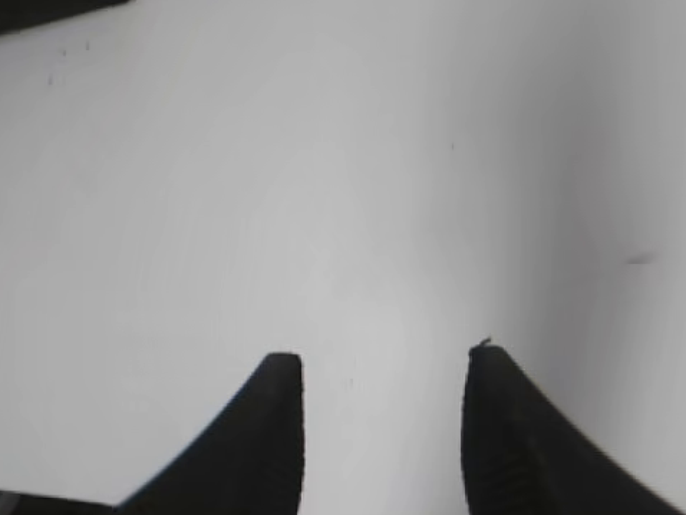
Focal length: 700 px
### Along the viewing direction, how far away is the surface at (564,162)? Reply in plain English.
The surface at (564,162) is at a depth of 31.1 cm.

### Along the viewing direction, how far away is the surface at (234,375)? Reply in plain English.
The surface at (234,375) is at a depth of 35.5 cm.

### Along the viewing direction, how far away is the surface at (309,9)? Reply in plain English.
The surface at (309,9) is at a depth of 31.9 cm.

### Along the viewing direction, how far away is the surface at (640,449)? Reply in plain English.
The surface at (640,449) is at a depth of 32.8 cm.

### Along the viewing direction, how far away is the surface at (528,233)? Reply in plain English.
The surface at (528,233) is at a depth of 31.9 cm.

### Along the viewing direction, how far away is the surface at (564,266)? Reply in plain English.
The surface at (564,266) is at a depth of 31.9 cm.

